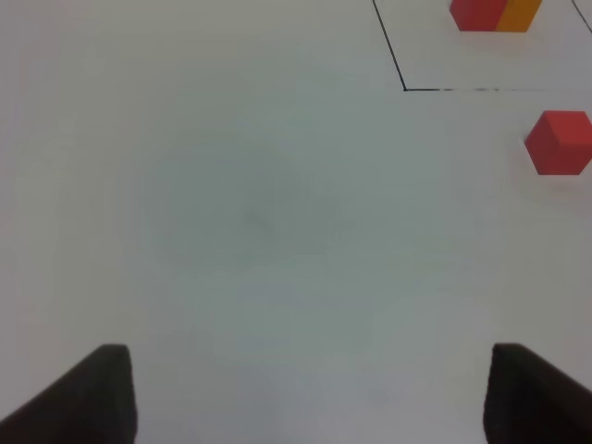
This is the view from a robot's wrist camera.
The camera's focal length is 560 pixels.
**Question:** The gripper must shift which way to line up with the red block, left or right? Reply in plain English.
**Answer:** Right, no doubt.

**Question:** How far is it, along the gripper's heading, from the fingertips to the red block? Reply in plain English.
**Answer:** Around 34.9 centimeters to go.

